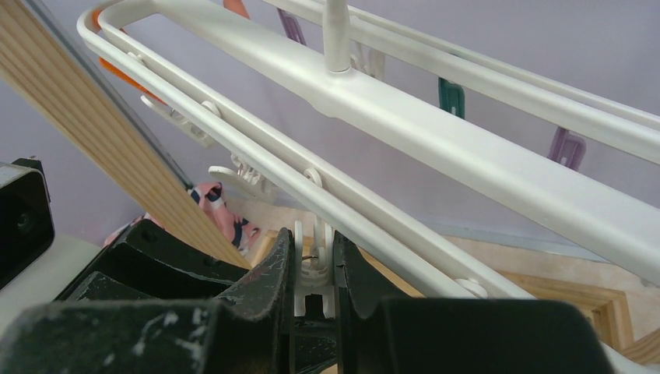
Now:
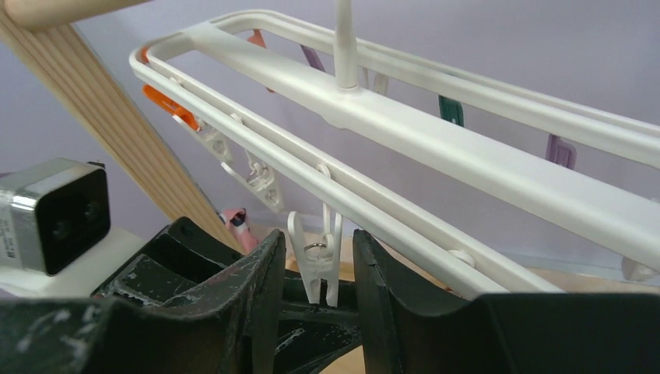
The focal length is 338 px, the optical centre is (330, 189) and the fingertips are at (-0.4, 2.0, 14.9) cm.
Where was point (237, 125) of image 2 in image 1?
[210, 114]
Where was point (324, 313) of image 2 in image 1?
[310, 327]
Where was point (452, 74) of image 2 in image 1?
[455, 54]
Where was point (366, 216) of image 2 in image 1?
[359, 232]
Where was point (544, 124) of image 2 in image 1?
[554, 116]
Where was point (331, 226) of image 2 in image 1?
[322, 237]
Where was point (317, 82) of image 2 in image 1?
[303, 62]
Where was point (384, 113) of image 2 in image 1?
[379, 102]
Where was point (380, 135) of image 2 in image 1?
[373, 128]
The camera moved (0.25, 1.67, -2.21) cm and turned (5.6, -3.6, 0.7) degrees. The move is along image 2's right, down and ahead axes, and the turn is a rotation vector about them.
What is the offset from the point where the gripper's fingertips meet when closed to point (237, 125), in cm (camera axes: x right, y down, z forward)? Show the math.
Match in image 1: (210, 114)
Lens distortion: small
With the camera's turn undone = (210, 114) rotated by (-5.6, 3.6, -0.7) degrees = (234, 150)
Parallax in y = 150 - 125 = 25 px
Pixels from centre = 150 - 189 = -39 px
Depth = (focal length * move down - pixels from centre * move ahead) / parallax = (338 * 1.67 - (-39) * (-2.21)) / 25 = (564.46 - 86.19) / 25 = 478.27 / 25 = 19.1 cm
Right of the camera = (x - centre x) * depth / focal length = (237 - 330) * 19.1 / 338 = -5.3 cm
Down from the camera = (y - centre y) * depth / focal length = (125 - 189) * 19.1 / 338 = -3.6 cm
From the fingertips = (right, down, depth) - fingertips = (-5.3, -3.6, 19.1) - (-0.4, 2.0, 14.9) = (-4.9, -5.6, 4.2) cm
If I closed now, would that point be between the fingertips? no
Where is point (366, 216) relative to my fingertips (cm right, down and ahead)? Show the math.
Match in image 1: (359, 232)
Lens distortion: small
With the camera's turn undone = (359, 232) rotated by (-5.6, 3.6, -0.7) degrees = (382, 266)
Parallax in y = 266 - 216 = 50 px
Pixels from centre = 266 - 189 = 77 px
Depth = (focal length * move down - pixels from centre * move ahead) / parallax = (338 * 1.67 - 77 * (-2.21)) / 50 = (564.46 - (-170.17)) / 50 = 734.63 / 50 = 14.7 cm
Right of the camera = (x - centre x) * depth / focal length = (366 - 330) * 14.7 / 338 = 1.6 cm
Down from the camera = (y - centre y) * depth / focal length = (216 - 189) * 14.7 / 338 = 1.2 cm
From the fingertips = (right, down, depth) - fingertips = (1.6, 1.2, 14.7) - (-0.4, 2.0, 14.9) = (2.0, -0.8, -0.2) cm
If I closed now, would that point be between the fingertips? maybe
